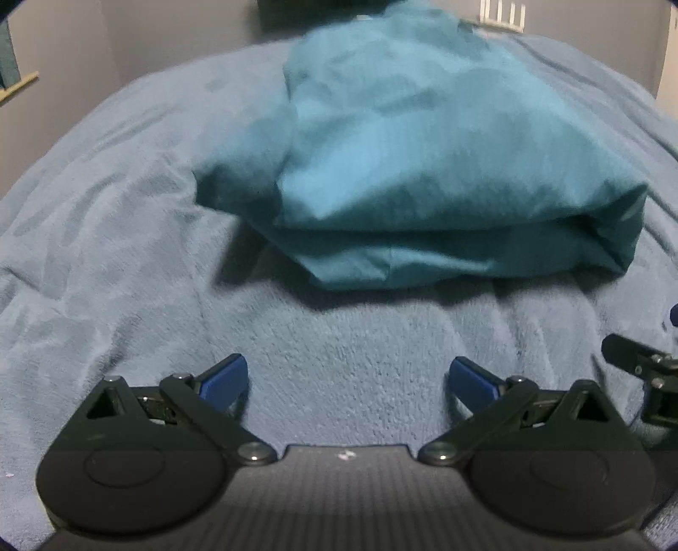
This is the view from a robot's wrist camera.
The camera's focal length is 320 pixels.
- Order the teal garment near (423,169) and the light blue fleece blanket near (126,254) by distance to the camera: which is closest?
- the teal garment
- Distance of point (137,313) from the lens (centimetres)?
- 17.2 centimetres
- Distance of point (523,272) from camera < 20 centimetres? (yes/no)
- yes
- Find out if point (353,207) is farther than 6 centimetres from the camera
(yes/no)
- yes
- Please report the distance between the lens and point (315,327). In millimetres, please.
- 162 millimetres
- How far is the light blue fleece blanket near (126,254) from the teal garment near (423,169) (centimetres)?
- 21.1 centimetres
